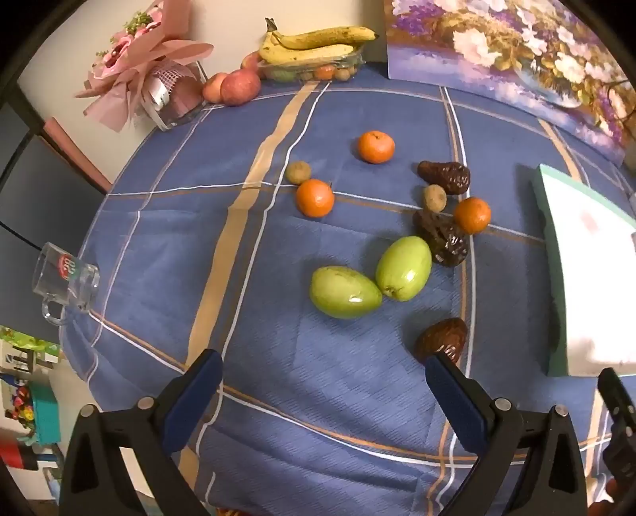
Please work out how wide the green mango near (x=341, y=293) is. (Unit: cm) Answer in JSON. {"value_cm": 4}
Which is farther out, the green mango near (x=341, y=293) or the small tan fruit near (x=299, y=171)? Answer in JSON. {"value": "small tan fruit"}
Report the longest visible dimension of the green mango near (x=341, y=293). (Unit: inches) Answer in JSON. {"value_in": 2}
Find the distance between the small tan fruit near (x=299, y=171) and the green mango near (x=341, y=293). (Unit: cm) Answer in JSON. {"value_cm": 14}
